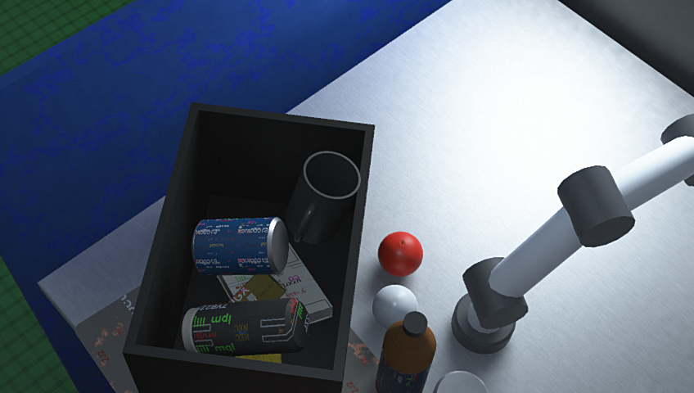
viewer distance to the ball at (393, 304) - 4 ft
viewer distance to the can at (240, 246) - 4 ft
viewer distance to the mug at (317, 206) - 4 ft
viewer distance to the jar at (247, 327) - 4 ft
